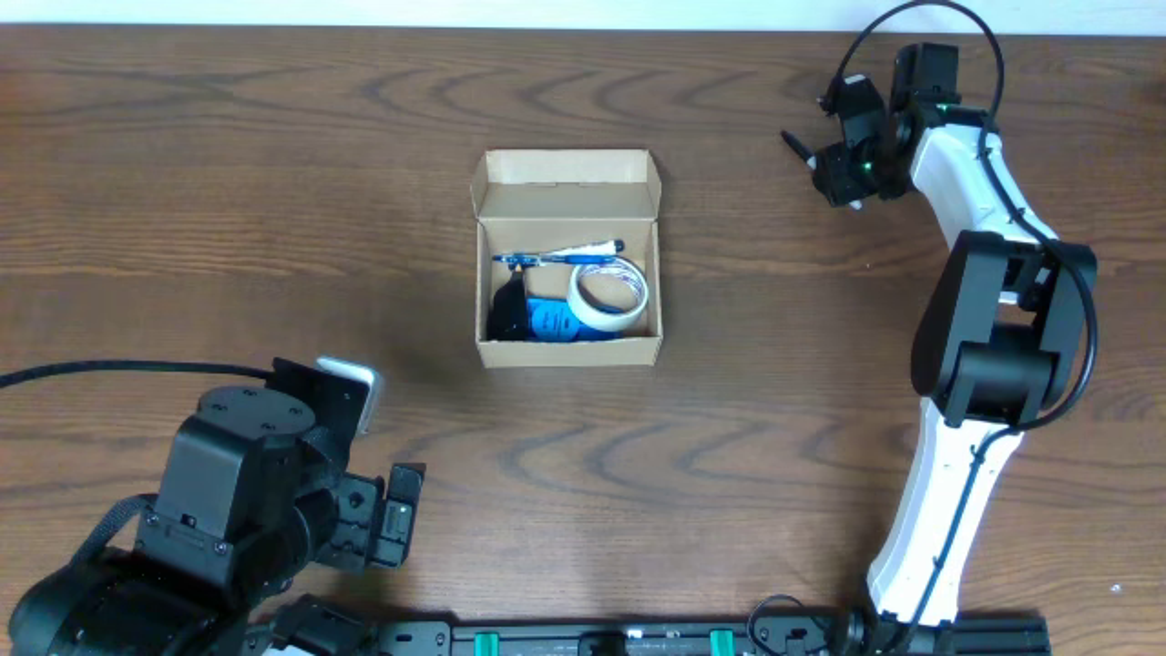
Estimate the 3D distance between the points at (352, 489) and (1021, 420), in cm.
46.6
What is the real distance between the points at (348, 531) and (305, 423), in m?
0.125
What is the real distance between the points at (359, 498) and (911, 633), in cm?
46.1
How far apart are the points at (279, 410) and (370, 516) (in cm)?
11.8
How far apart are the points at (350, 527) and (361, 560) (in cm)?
2.3
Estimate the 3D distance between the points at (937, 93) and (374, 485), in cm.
63.1
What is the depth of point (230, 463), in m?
0.391
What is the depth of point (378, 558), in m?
0.553
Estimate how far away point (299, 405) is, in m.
0.451
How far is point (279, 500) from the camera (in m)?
0.429
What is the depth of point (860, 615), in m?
0.715
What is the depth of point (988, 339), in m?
0.579
